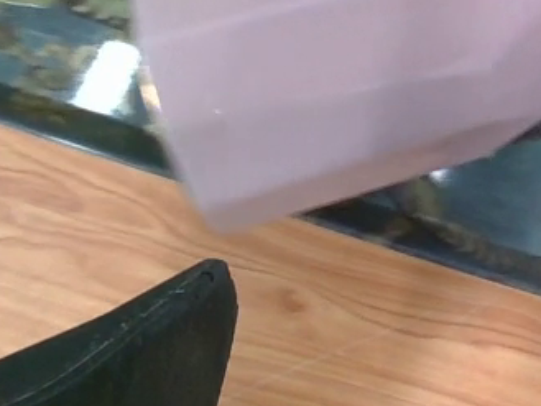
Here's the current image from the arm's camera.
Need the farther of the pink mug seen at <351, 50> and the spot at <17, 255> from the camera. spot at <17, 255>
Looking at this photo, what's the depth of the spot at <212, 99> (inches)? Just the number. 6.7
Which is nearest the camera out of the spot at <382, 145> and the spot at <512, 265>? spot at <382, 145>
